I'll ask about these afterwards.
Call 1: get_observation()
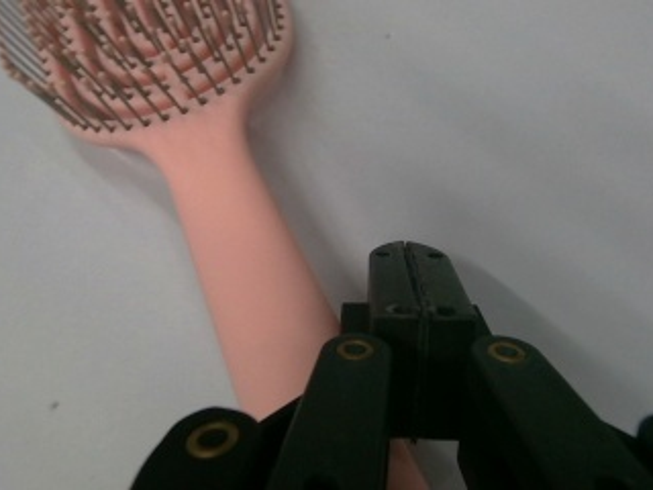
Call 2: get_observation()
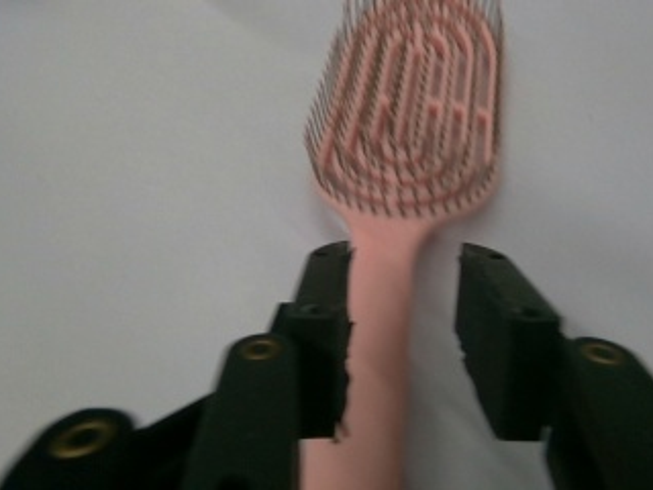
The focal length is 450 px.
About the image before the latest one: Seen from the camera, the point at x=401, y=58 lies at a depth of 6.0 inches.
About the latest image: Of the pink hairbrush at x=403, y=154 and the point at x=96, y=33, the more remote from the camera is the point at x=96, y=33.
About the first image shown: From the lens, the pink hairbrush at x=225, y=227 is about 4.1 inches away.
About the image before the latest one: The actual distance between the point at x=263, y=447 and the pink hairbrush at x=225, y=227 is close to 2.2 inches.
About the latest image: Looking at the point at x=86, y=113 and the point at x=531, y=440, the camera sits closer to the point at x=531, y=440.
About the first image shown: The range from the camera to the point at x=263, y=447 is 2.4 inches.
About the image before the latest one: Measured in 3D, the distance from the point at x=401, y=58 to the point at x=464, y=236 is 2.6 inches.
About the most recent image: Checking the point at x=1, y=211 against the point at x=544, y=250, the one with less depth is the point at x=544, y=250.
